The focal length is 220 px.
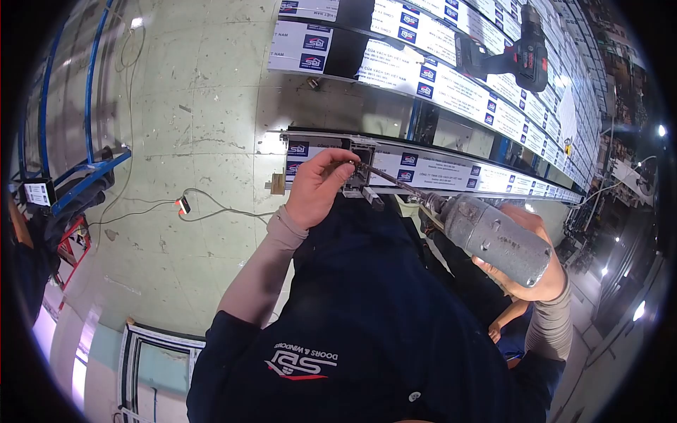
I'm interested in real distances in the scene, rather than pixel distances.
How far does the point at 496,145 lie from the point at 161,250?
87.40 inches

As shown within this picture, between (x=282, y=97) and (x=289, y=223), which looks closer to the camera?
(x=289, y=223)

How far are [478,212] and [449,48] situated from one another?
0.434 m

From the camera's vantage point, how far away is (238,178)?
3.959ft

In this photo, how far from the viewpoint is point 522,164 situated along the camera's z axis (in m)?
0.775

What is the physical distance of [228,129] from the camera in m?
1.048

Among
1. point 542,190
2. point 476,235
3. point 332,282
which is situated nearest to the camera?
point 476,235

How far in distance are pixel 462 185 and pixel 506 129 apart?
0.255 m

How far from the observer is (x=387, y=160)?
45.7 cm

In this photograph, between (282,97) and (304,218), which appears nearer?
(304,218)

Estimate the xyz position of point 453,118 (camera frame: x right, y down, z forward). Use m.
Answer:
(0.847, -0.649, 1.383)

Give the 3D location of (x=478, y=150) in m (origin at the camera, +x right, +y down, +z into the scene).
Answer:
(1.189, -0.468, 1.562)

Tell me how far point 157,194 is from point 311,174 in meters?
1.417

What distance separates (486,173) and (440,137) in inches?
39.16

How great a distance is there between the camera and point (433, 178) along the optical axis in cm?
51.2

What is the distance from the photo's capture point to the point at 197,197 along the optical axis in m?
1.170

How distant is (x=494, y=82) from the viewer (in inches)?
16.55

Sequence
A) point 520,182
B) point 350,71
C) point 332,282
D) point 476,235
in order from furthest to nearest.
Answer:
1. point 520,182
2. point 350,71
3. point 332,282
4. point 476,235

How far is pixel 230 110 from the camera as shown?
99.8cm

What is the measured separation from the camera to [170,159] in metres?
0.994

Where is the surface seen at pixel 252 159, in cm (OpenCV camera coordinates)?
(-52.0, -26.1, 117.7)

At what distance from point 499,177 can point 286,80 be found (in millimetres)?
1094

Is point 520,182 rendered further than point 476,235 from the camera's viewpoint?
Yes
